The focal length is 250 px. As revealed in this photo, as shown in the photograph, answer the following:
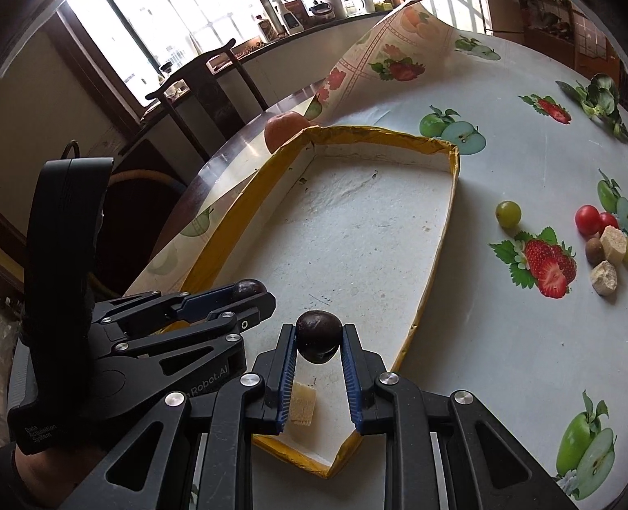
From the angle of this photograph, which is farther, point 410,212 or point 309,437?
point 410,212

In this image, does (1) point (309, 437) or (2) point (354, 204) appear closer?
(1) point (309, 437)

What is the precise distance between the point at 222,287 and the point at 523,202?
0.288 meters

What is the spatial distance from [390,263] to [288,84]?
1251 mm

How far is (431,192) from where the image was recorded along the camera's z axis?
8.79 inches

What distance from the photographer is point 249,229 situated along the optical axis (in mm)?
259

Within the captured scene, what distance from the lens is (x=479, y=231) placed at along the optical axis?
7.38 inches

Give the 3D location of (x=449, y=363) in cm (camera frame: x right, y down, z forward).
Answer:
(9.4, 7.4, 14.3)

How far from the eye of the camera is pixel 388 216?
0.227m

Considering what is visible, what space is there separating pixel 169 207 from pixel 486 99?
4.287 ft

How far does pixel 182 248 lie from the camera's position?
0.267 meters

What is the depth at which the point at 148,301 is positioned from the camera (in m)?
0.140

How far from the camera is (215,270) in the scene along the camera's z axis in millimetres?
231

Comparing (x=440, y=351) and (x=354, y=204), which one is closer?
(x=440, y=351)

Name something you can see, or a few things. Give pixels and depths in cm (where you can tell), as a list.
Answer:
- pale cube (302, 404): 13.4 cm
- tray (441, 247)
- green grape (508, 215): 16.7 cm

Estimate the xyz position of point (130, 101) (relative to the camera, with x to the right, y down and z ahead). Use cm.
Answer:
(-87.7, -75.1, 79.4)

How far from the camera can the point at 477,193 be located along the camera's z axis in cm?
20.8

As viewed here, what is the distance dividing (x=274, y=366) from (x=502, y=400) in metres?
0.155
